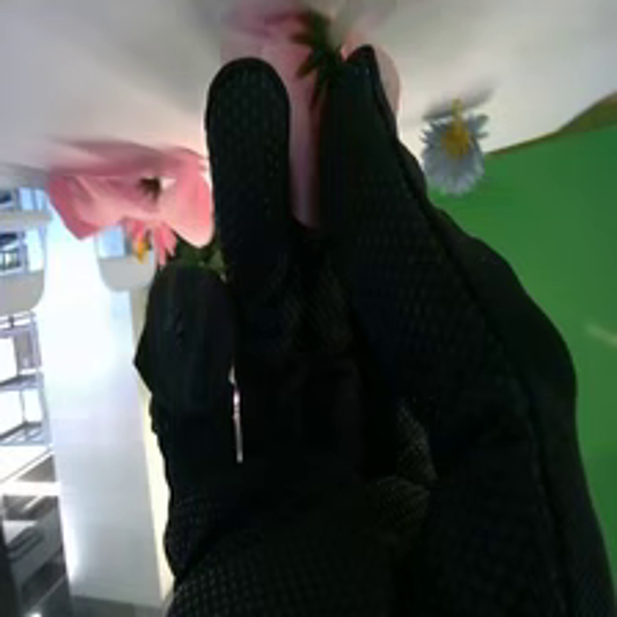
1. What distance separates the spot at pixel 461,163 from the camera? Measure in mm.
174
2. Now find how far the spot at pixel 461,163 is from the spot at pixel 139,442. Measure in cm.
272.1
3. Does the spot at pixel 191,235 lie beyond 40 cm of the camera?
Nope
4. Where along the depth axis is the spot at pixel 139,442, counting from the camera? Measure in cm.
240.3
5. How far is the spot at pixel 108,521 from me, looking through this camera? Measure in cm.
248.7
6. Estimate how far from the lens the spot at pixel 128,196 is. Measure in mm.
145
